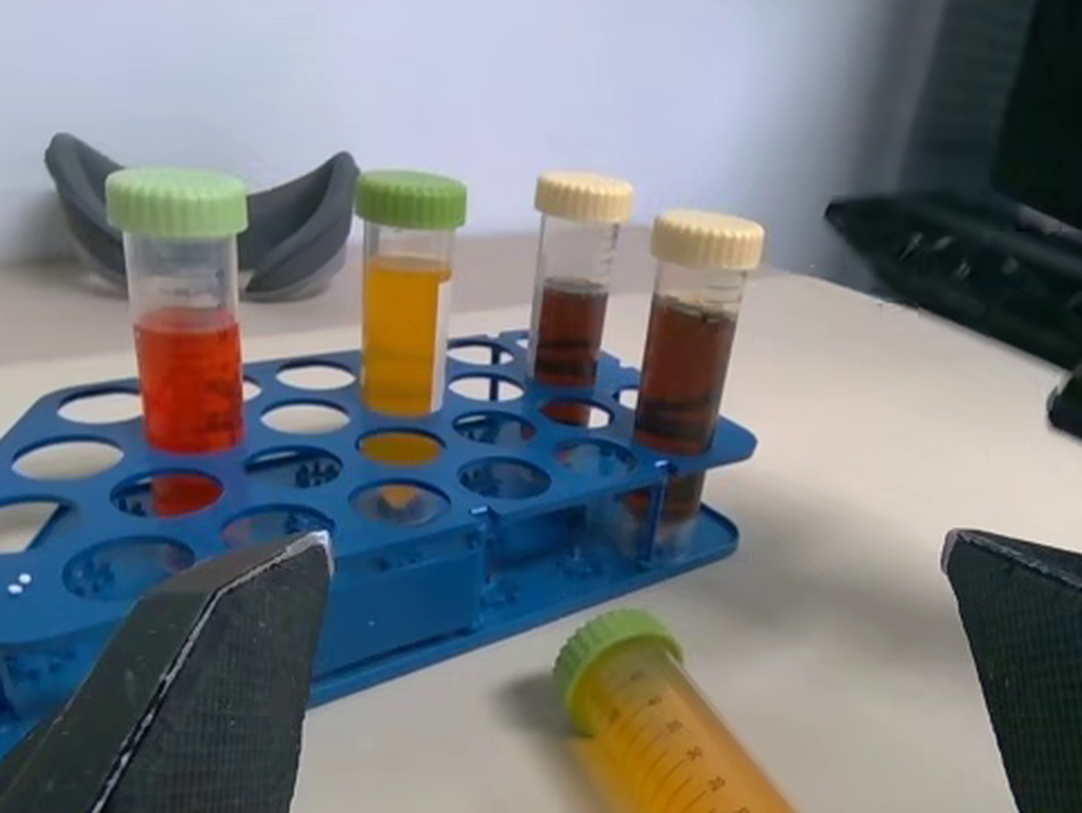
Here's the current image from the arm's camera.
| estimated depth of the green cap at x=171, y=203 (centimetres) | 23 |
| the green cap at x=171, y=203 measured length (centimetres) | 3 |
